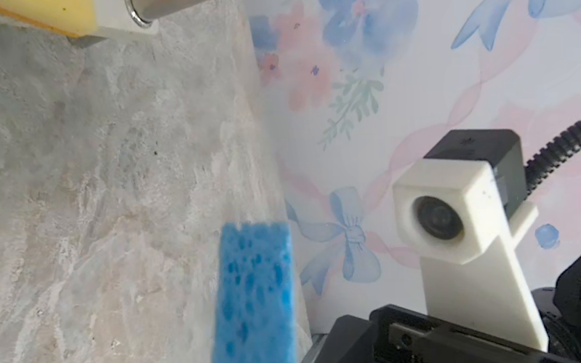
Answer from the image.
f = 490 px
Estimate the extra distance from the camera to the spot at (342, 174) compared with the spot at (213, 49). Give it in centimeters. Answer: approx. 16.4 centimeters
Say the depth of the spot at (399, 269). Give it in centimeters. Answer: approx. 73.8 centimeters
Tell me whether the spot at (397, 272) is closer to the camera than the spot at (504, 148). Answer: no
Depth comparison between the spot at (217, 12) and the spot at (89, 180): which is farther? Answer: the spot at (217, 12)
